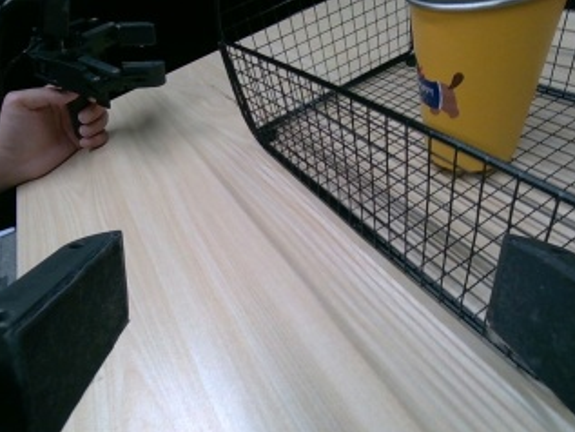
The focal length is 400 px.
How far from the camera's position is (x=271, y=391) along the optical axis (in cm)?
20.6

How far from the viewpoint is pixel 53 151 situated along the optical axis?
43.5cm

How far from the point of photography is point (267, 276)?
261mm

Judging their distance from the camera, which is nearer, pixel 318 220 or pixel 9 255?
pixel 318 220

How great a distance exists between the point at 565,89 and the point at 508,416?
0.888ft

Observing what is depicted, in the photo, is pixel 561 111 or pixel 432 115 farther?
pixel 561 111

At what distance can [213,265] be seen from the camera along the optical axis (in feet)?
0.914

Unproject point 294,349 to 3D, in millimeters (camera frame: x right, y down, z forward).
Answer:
(4, 74, 220)

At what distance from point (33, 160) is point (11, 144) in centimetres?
2.8

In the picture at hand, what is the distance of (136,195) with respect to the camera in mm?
365

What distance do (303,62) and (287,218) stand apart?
280 mm

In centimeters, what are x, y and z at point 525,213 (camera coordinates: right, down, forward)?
(14.6, -0.2, 24.9)

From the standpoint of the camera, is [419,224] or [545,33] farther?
[419,224]

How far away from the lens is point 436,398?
0.187 metres

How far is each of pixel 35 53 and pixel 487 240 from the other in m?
0.421

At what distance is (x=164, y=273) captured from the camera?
0.934ft

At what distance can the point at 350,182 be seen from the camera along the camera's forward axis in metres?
0.306

